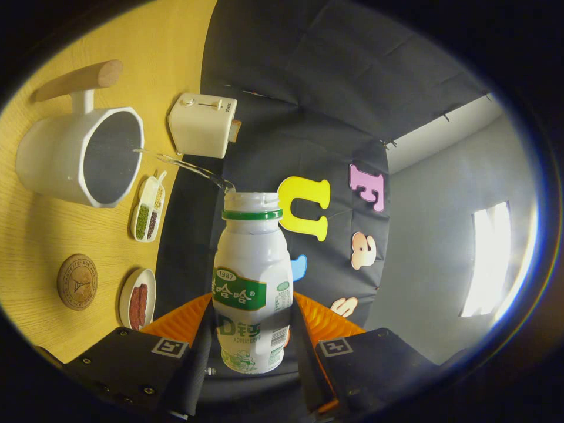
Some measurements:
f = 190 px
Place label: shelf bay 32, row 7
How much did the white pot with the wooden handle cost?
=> I can't tell its price from the photo.
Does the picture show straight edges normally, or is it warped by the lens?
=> Warped, with a fisheye look
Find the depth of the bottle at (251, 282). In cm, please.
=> around 9.8 centimeters
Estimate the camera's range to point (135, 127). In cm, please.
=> around 13.0 centimeters
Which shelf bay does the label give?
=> The label gives shelf bay 32.
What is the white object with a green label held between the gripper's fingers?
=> A bottle
